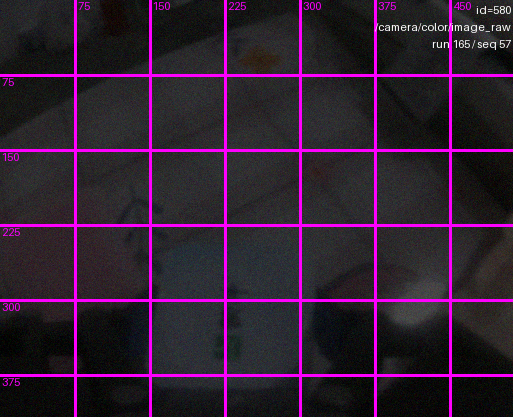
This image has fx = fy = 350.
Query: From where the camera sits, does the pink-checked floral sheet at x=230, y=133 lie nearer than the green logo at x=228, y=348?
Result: no
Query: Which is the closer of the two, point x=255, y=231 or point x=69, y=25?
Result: point x=255, y=231
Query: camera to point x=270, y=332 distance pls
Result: 114 mm
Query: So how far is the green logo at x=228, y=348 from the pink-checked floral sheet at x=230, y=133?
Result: 183 mm
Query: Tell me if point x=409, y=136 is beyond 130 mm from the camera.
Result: yes
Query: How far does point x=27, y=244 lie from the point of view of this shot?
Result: 184 mm
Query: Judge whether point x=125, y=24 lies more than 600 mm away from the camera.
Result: yes
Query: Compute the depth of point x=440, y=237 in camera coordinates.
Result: 215 mm
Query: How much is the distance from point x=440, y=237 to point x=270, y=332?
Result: 158 mm
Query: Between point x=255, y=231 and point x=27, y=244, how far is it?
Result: 146 mm
